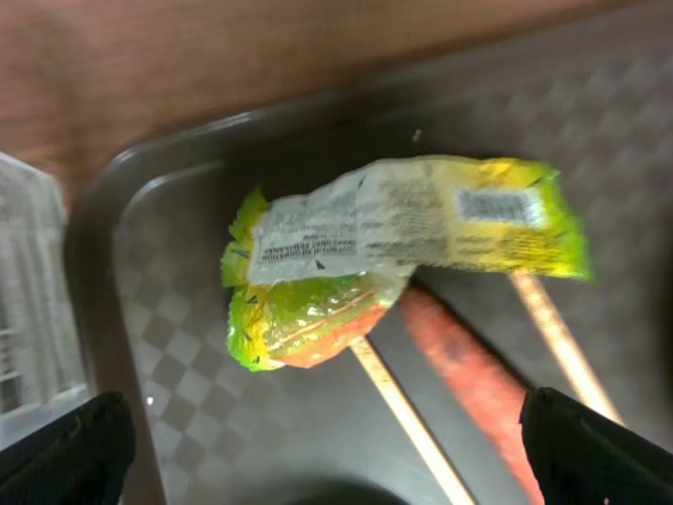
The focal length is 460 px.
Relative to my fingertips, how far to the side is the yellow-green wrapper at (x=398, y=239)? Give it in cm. 2.6 centimeters right
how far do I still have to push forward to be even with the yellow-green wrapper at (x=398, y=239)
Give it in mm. 71 millimeters
